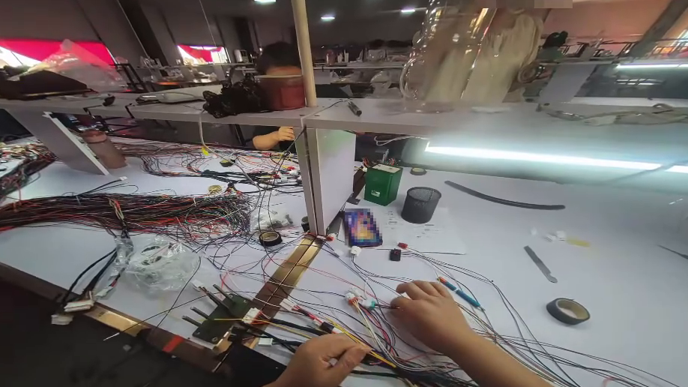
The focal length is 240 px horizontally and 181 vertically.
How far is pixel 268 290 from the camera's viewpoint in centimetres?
43.7

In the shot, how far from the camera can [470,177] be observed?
0.90m

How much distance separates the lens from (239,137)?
284.6 cm

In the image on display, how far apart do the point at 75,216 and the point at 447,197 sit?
1.13 meters

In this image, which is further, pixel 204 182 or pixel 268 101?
pixel 204 182

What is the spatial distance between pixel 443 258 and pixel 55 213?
1.09m

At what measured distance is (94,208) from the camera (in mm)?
679

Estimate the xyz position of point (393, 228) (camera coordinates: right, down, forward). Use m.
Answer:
(0.130, 0.123, 0.618)

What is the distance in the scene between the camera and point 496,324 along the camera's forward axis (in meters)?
0.38

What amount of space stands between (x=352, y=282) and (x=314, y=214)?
0.697 ft

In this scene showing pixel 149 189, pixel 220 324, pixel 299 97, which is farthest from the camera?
pixel 149 189

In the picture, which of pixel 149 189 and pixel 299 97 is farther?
pixel 149 189

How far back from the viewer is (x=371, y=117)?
0.41 m

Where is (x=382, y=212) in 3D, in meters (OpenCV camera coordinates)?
(0.109, 0.074, 0.682)

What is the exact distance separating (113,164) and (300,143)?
109.1cm

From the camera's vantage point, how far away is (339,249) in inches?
20.96

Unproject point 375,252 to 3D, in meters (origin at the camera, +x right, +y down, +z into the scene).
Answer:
(0.073, 0.179, 0.530)

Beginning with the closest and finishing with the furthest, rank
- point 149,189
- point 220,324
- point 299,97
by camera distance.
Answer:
point 220,324
point 299,97
point 149,189

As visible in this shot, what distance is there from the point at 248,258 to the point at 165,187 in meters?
0.58

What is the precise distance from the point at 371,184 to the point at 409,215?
16.3 centimetres

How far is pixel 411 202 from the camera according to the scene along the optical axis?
0.62 meters

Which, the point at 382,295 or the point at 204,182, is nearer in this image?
the point at 382,295

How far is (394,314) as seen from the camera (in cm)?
37.6
